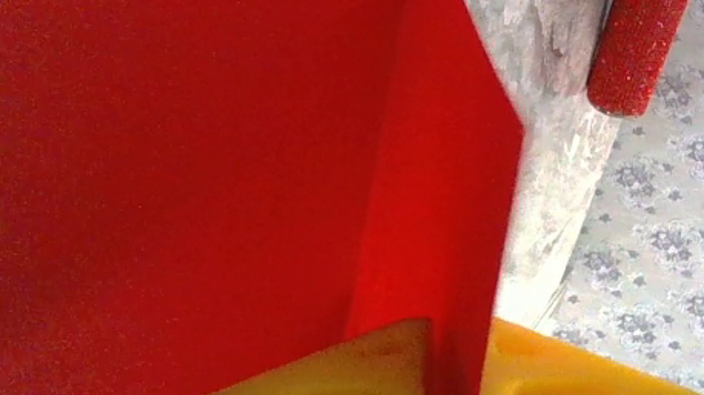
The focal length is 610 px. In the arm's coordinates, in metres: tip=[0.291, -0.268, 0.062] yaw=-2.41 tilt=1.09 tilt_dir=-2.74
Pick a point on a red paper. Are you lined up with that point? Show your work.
Red paper: at (231, 156)
Where the gripper would land if lowered vertically: (234, 238)
Gap right in the image ≈ 0.005 m
Gap up in the image ≈ 0.016 m
Image right, in the arm's axes = (cos(yaw), sin(yaw)) = (cos(-2.41), sin(-2.41)) = (-0.744, -0.668)
Image up, in the arm's axes = (-sin(yaw), cos(yaw)) = (0.668, -0.744)
Move = gap right · image right + gap up · image up = 0.005 · (-0.744, -0.668) + 0.016 · (0.668, -0.744) = (0.007, -0.015) m
New position = tip + move = (0.291, -0.268) + (0.007, -0.015) = (0.298, -0.283) m
Length of the move = √(0.007² + (-0.015)²) = 0.017 m
Lined up (within 0.02 m)? 0.017 < 0.02, so yes
